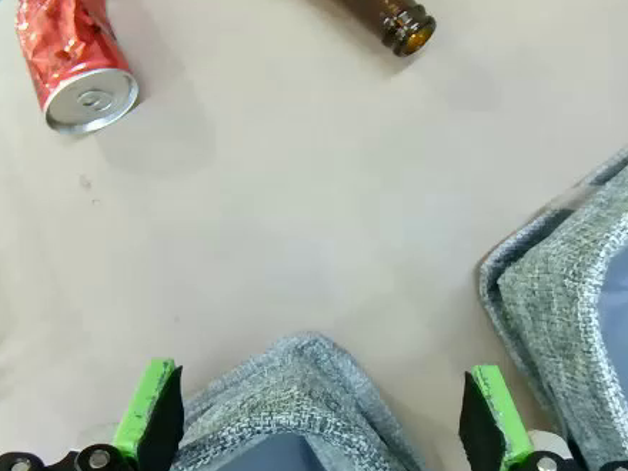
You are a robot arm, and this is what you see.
Prompt: camera to the table at column 303, row 183 distance pls
Report lengths in m. Tell me briefly.
Response: In this image, the depth of the table at column 303, row 183 is roughly 0.255 meters.

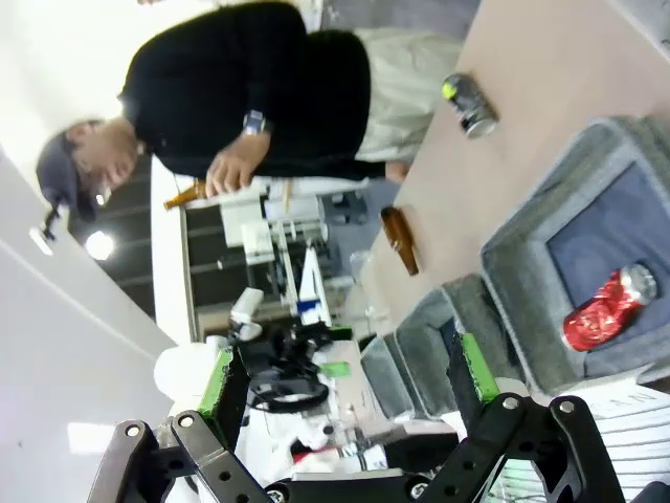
Prompt: camera to the surface at column 644, row 409 distance pls
Report lengths in m. Tell me briefly.
Response: In this image, the depth of the surface at column 644, row 409 is roughly 0.328 meters.

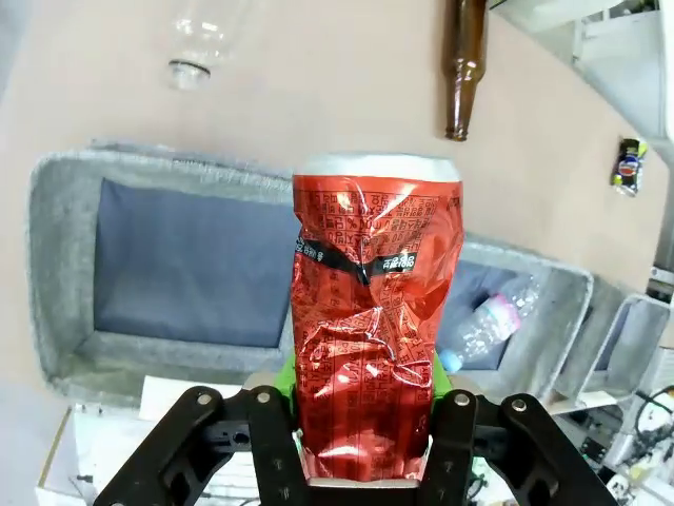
Prompt: camera to the surface at column 509, row 38 distance pls
Report lengths in m. Tell me briefly.
Response: In this image, the depth of the surface at column 509, row 38 is roughly 0.436 meters.

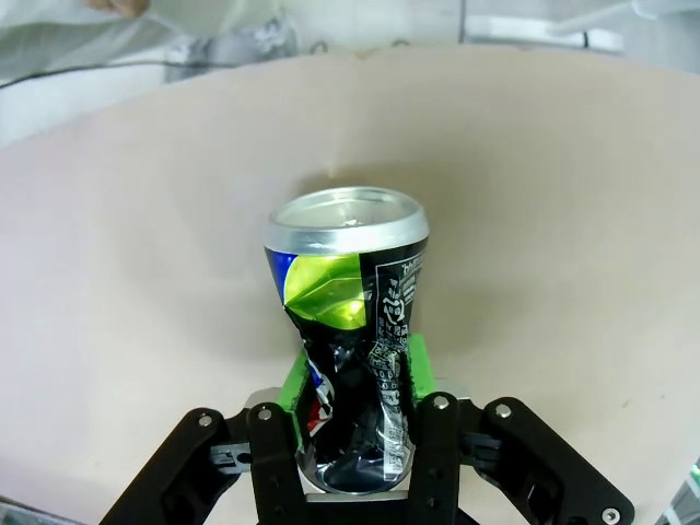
Prompt: camera to the surface at column 630, row 445 distance pls
Report lengths in m. Tell me briefly.
Response: In this image, the depth of the surface at column 630, row 445 is roughly 0.203 meters.

